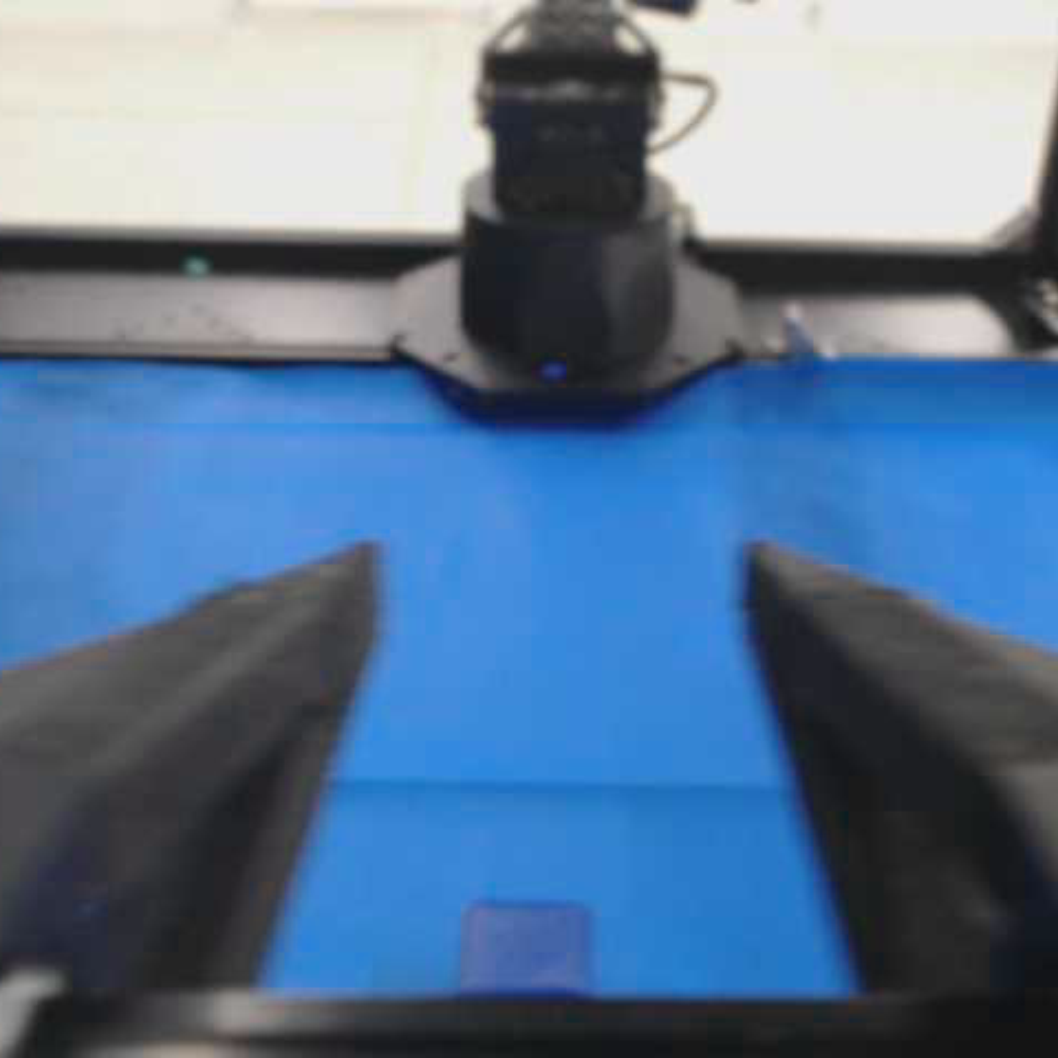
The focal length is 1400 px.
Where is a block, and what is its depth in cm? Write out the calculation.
Location: (525, 946)
Edge pixels: (461, 946), (591, 946)
Apparent span = 591 − 461 = 130 px
Physical span ≈ 3.8 cm
Distance from the camera = focal length × physical span ÷ apparent span = 1400 × 3.8 ÷ 130 = 40.9 cm
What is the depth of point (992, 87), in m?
3.009
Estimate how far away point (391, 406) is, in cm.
74.4
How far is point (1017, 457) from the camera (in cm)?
71.8
